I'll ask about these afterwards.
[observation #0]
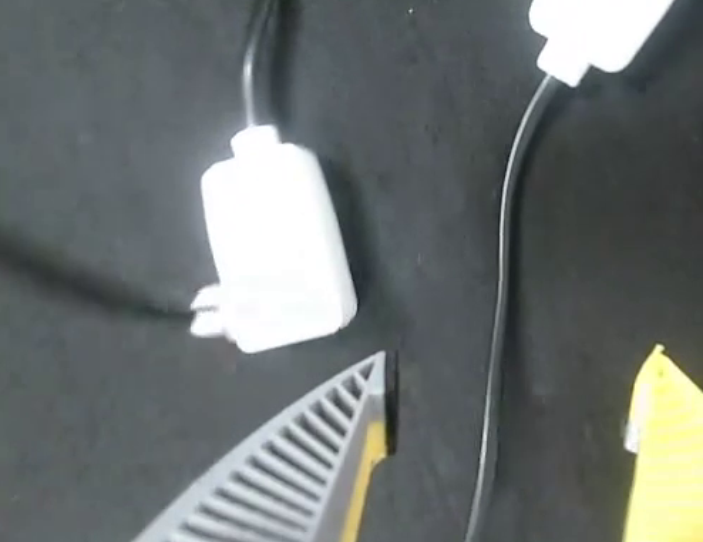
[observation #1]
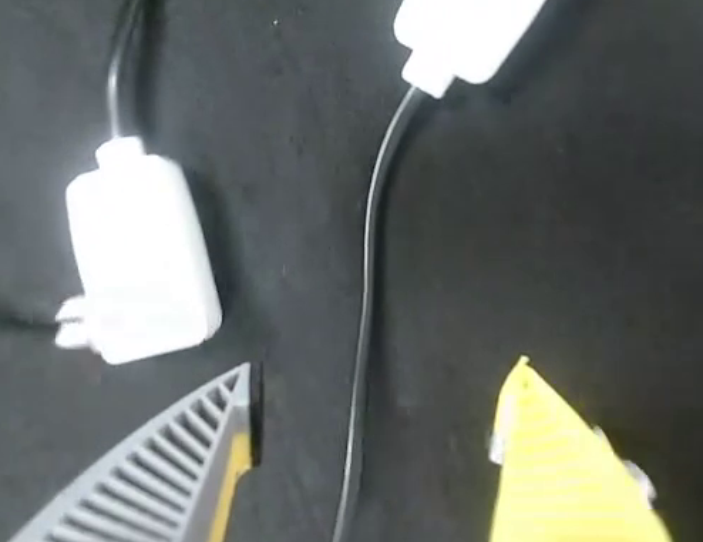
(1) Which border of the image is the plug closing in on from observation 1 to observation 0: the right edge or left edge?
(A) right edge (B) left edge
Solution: (A)
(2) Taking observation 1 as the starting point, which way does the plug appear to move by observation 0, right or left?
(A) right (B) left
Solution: (A)
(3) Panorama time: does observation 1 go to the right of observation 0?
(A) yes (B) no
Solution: (A)
